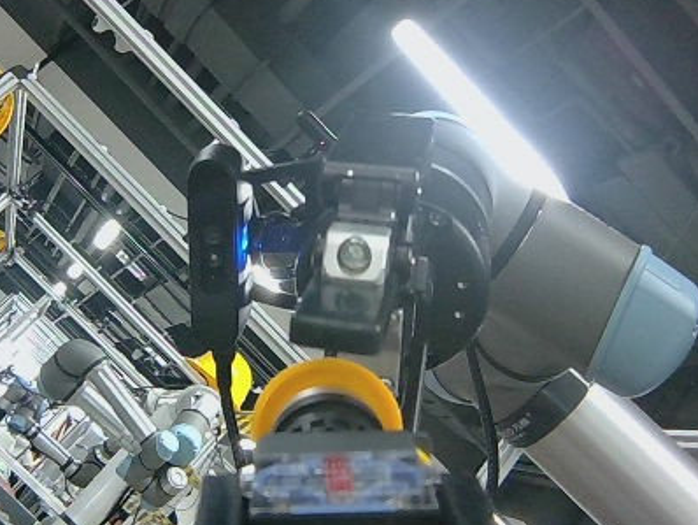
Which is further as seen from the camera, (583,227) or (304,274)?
(583,227)

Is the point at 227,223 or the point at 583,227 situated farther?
the point at 583,227

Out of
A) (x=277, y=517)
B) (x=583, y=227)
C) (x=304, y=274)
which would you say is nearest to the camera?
(x=277, y=517)

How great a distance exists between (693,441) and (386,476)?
107.7 cm

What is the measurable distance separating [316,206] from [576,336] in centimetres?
22.7

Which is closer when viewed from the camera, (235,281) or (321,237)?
(321,237)

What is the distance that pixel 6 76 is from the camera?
176.0 centimetres

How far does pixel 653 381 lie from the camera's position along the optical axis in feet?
1.449

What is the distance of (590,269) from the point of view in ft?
1.397

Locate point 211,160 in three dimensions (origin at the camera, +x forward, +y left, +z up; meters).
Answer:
(0.321, 0.055, 0.041)

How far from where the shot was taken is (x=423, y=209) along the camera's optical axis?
0.312 metres

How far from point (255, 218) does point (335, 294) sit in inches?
5.43

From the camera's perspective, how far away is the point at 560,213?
43.4 centimetres

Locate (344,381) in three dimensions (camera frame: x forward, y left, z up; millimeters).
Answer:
(198, 1, -29)

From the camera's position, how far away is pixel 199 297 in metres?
0.347

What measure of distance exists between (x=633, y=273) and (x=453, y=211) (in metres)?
0.145

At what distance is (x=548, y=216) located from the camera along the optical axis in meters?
0.430

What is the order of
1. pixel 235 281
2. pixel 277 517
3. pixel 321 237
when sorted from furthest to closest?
pixel 235 281 → pixel 321 237 → pixel 277 517

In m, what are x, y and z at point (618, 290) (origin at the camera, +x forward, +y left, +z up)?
(0.425, -0.135, -0.014)

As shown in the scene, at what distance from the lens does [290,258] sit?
34.4 cm

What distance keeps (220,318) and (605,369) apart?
0.211m

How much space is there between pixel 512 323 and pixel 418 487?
0.308 m

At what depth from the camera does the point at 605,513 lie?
1.798 ft
